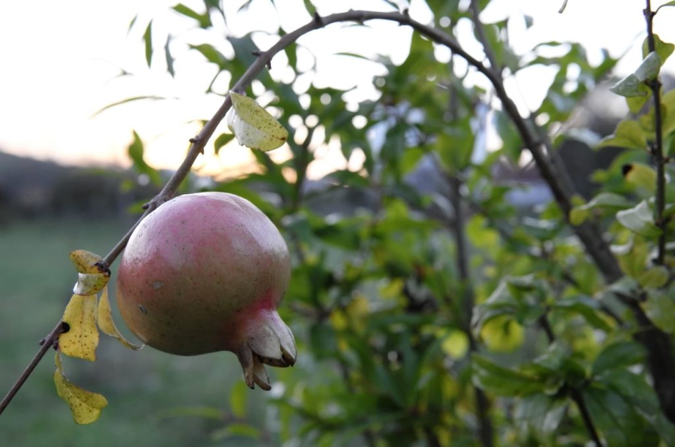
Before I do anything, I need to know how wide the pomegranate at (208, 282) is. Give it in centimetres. 7.6 centimetres
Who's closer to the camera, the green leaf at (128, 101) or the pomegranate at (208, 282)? The pomegranate
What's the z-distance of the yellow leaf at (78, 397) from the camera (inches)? 17.9 inches
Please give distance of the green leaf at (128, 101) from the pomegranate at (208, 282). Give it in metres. 0.294 metres
